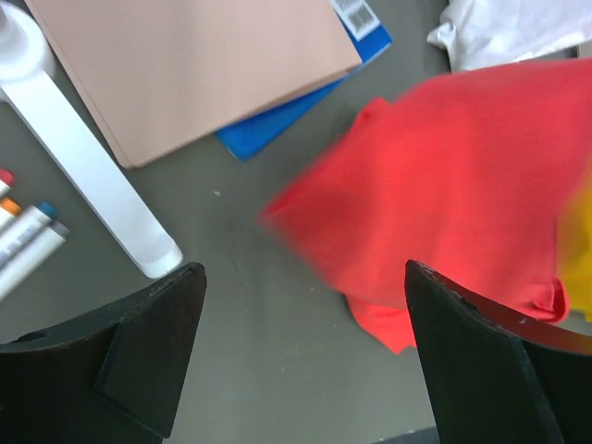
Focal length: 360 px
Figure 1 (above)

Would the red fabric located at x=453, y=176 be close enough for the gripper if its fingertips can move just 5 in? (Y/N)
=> Y
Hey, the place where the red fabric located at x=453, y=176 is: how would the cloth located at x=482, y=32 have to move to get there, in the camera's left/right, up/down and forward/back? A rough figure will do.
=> left: 5 in, down: 8 in, back: 9 in
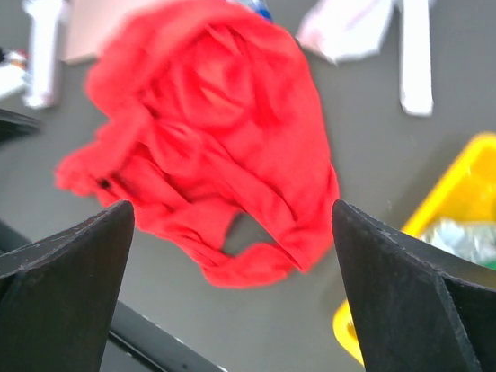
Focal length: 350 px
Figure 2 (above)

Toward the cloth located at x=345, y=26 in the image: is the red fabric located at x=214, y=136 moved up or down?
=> up
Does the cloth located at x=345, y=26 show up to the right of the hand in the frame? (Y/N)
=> Y
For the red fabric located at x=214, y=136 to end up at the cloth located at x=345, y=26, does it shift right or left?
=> right
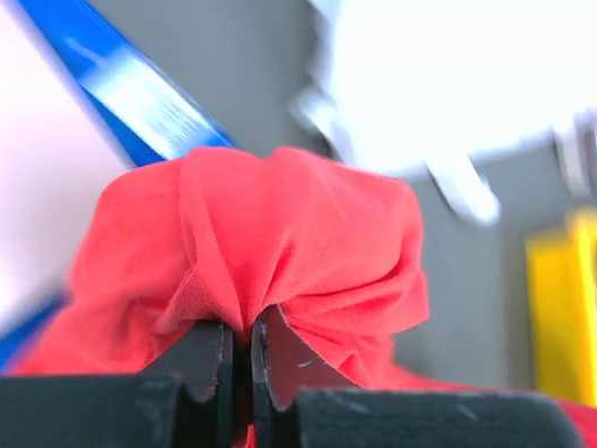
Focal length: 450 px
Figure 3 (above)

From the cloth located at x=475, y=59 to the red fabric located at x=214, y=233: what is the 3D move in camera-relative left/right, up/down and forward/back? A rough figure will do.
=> left: 6 in, down: 4 in, back: 6 in
